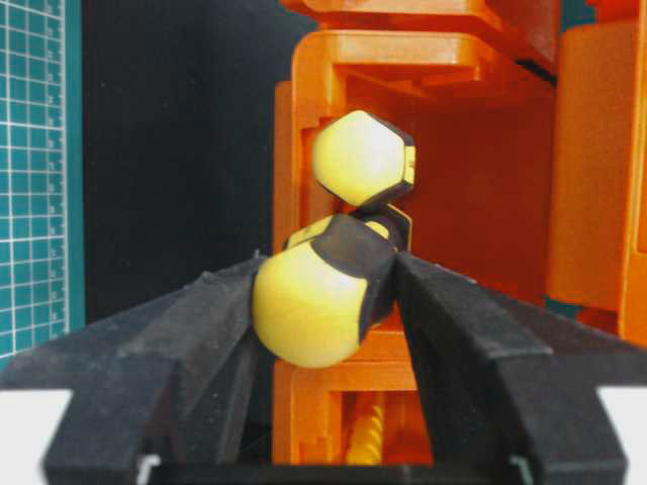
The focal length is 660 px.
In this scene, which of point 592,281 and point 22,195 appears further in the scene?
point 22,195

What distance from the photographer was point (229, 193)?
408mm

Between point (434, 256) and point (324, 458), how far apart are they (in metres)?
0.160

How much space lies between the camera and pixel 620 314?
17.5 cm

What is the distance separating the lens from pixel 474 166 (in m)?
0.331

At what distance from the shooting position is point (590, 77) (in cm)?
18.5

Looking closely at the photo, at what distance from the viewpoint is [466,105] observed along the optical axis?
30.0 centimetres

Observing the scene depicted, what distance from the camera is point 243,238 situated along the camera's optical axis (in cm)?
42.4

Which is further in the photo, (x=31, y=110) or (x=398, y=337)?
(x=31, y=110)

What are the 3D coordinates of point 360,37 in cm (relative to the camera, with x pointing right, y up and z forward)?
(1.2, 6.5, 19.8)

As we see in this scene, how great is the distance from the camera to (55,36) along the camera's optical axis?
11.29 inches

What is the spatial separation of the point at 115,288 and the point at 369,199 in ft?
0.661

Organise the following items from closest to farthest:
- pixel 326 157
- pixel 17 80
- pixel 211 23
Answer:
pixel 326 157 < pixel 17 80 < pixel 211 23

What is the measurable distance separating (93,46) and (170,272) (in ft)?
0.415

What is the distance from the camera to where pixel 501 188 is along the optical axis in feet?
1.071

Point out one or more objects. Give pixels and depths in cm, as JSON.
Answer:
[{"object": "screwdriver", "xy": [318, 299], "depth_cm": 14.0}]

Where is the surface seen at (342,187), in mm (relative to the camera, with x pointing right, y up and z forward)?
(6, 17, 170)

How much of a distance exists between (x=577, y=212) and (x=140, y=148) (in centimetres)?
22.8
